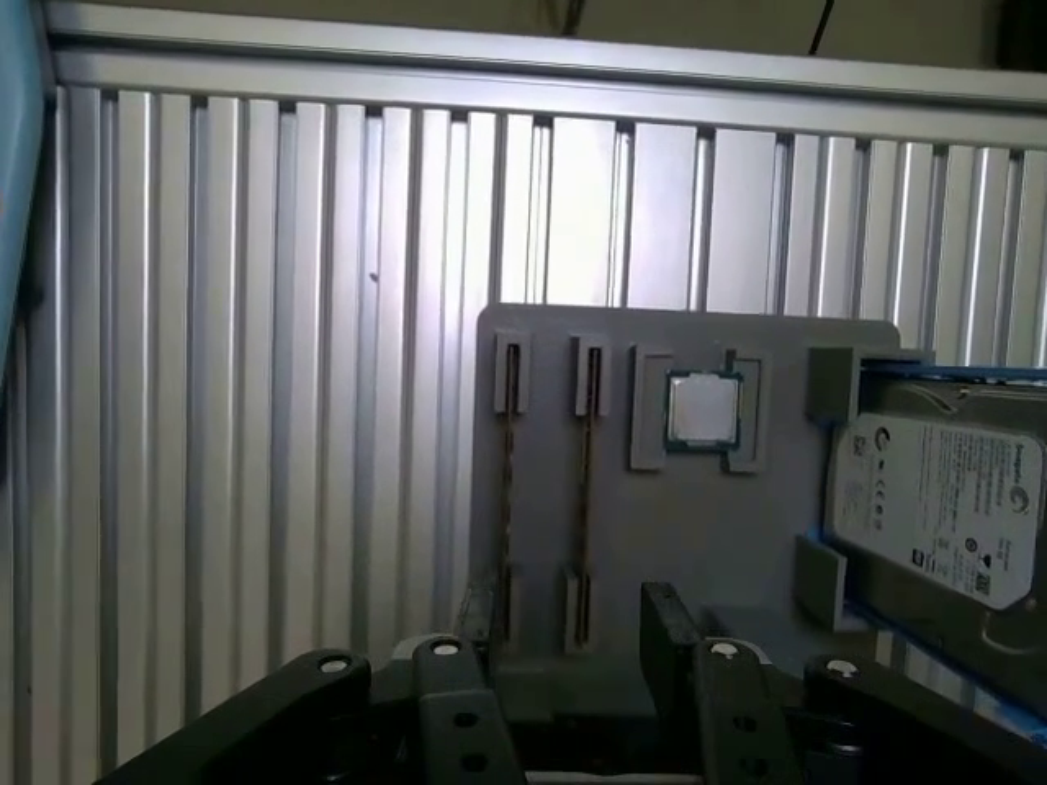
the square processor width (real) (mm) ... 34
